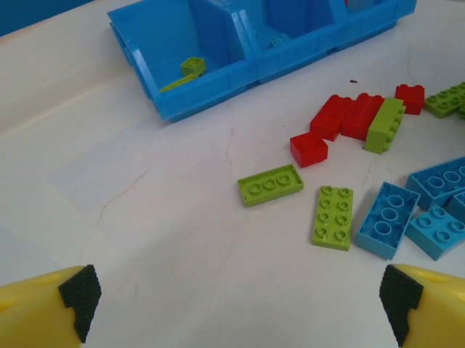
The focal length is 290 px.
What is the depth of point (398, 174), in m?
0.294
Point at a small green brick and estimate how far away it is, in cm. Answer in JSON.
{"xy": [383, 128], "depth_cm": 29.8}
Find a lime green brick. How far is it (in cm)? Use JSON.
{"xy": [194, 65], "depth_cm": 48.1}
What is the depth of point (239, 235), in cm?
27.9
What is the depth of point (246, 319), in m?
0.227
